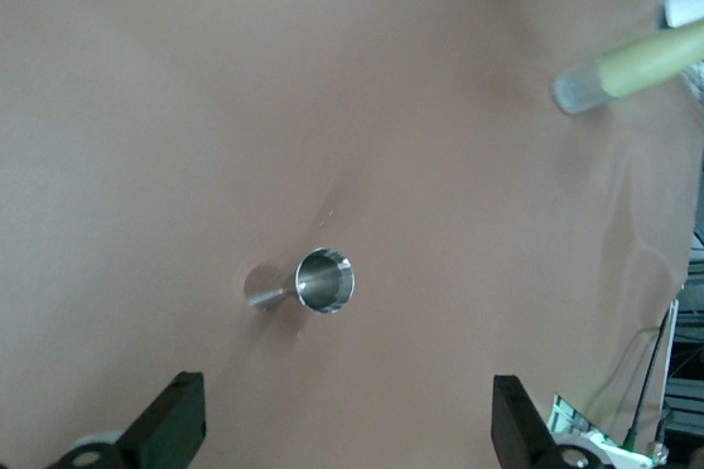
Operator: left or right for the metal cup seen at (322, 281)
Robot: left
Operator: How far must I push the gripper forward so the fingertips line up with the metal cup seen at (322, 281)? Measure in m.
Robot: 0.206
